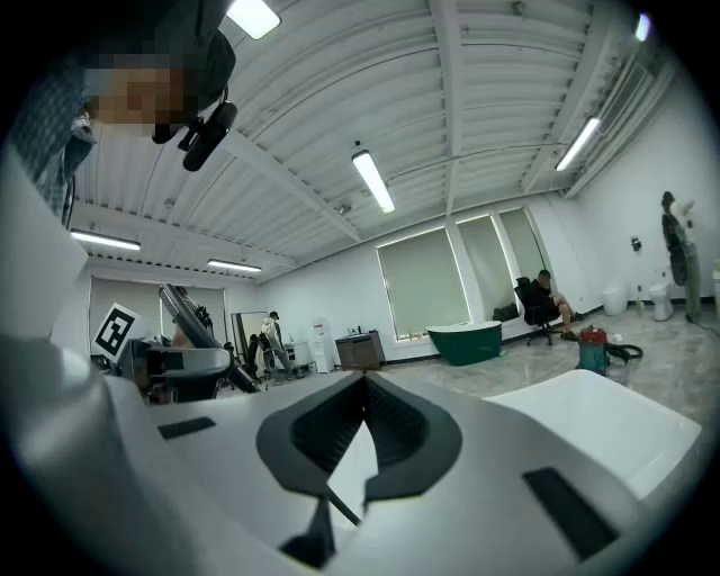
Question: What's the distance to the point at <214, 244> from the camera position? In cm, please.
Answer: About 236 cm from the camera.

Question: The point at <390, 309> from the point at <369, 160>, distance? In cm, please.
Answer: About 269 cm, straight-line.

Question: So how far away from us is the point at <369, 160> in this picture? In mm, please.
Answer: Estimated at 1479 mm.

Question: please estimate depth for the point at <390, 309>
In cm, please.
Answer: Somewhere near 345 cm.

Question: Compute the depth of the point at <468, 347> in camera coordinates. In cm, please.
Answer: Around 225 cm.

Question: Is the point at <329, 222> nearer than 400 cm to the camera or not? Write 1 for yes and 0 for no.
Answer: 1

